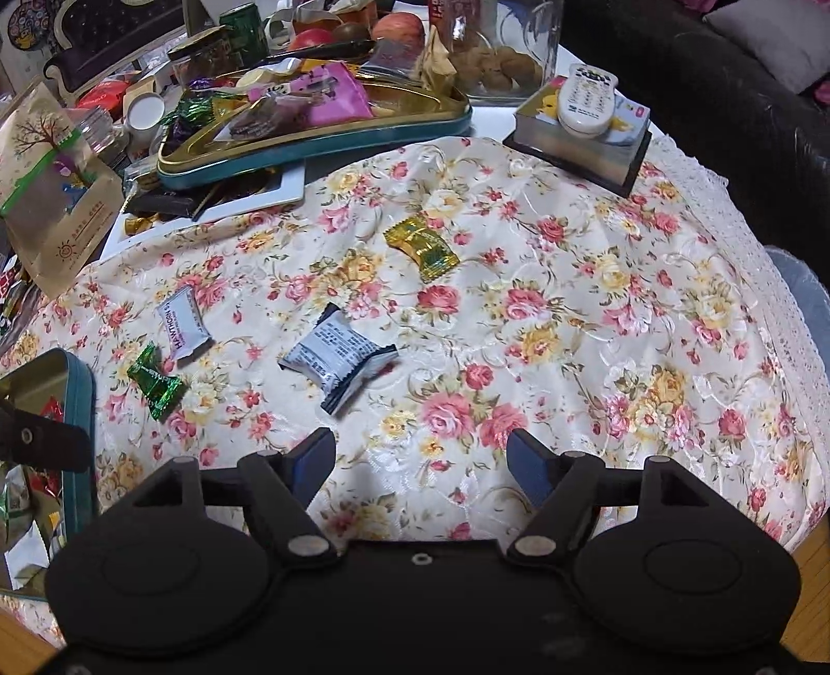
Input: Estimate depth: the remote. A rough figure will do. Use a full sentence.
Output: From the lens, the remote is about 26 centimetres away.
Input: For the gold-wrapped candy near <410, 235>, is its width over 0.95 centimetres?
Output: Yes
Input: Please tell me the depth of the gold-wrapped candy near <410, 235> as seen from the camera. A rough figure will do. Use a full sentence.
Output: From the viewpoint of this photo, the gold-wrapped candy near <410, 235> is 25 centimetres away.
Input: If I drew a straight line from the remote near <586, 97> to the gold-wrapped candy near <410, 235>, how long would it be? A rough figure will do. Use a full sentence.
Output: The real-world distance between the remote near <586, 97> and the gold-wrapped candy near <410, 235> is approximately 20 centimetres.
